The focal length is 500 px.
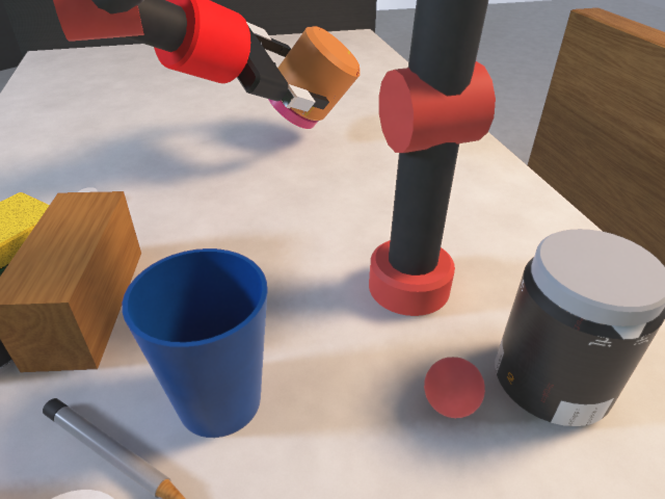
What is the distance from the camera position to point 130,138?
66.9cm

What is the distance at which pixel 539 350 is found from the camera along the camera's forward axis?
311 millimetres

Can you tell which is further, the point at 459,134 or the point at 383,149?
the point at 383,149

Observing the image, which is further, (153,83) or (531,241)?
(153,83)

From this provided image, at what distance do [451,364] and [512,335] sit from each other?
46mm

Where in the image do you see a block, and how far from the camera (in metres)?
(69,283), 0.345 metres

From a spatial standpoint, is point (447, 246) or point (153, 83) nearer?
point (447, 246)

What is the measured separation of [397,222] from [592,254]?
13.7 cm

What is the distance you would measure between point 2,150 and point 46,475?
488 mm

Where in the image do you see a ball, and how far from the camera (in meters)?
[454, 387], 0.321 meters

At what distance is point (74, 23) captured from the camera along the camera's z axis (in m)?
0.39

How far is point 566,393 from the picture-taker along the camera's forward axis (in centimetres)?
31.5

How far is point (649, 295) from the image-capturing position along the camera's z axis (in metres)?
0.28

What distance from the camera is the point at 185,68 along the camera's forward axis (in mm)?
466

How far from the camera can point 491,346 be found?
39.4 centimetres

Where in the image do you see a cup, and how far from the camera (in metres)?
(198, 311), 0.340 metres

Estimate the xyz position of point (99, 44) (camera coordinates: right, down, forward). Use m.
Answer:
(-0.450, -0.396, 0.974)

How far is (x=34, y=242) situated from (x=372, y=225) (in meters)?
0.30

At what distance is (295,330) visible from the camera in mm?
406

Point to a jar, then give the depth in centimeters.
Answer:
[580, 324], 28.5 centimeters

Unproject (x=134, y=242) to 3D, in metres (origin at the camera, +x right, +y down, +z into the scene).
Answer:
(-0.181, -0.006, 0.462)
